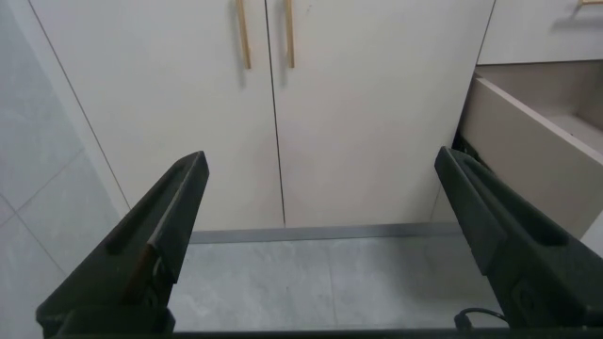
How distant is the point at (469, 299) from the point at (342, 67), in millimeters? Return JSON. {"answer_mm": 694}
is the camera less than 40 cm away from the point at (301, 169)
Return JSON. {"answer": false}
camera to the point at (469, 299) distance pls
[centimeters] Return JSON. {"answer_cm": 81.2}
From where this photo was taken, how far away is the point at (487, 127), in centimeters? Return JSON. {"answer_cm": 61.8}
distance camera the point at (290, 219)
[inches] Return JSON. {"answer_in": 34.0}
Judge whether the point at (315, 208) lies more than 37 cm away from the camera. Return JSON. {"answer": true}
